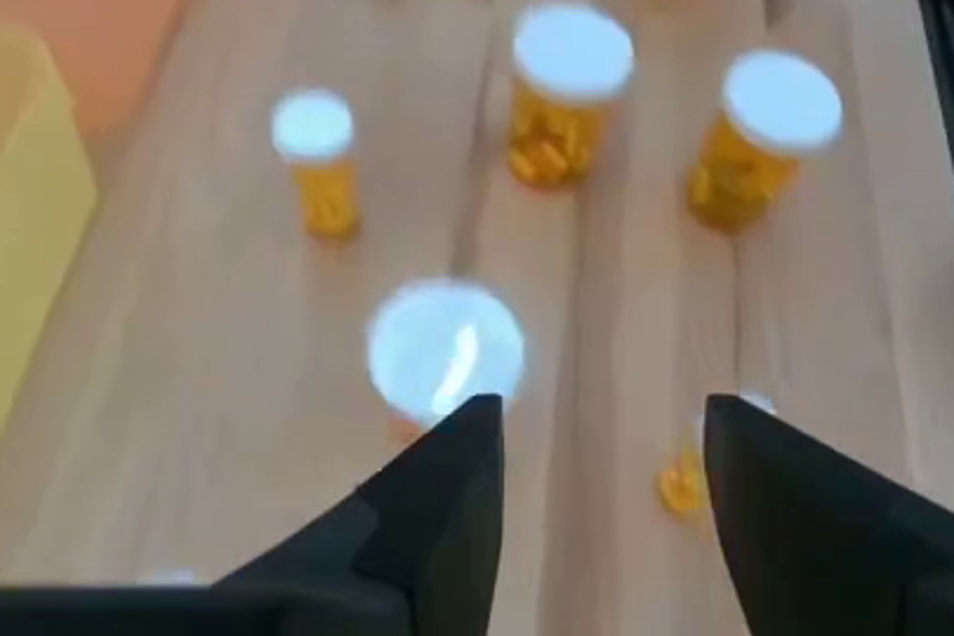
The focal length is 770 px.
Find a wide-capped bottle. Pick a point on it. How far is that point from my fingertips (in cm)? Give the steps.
Where the fingertips would meet: at (609, 432), depth ≈ 11.0 cm
Wide-capped bottle: at (446, 347), depth ≈ 21.9 cm
Forward = object depth − fingertip depth = 21.9 − 11.0 = 10.9 cm
Right of the fingertips ≈ -3.7 cm
Down from the fingertips ≈ -0.5 cm
Straight-line distance = √(forward² + right² + down²) = √(10.9² + (-3.7)² + (-0.5)²) = 11.5 cm
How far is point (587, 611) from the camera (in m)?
0.25
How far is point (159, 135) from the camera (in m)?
0.32
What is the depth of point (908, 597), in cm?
5.8
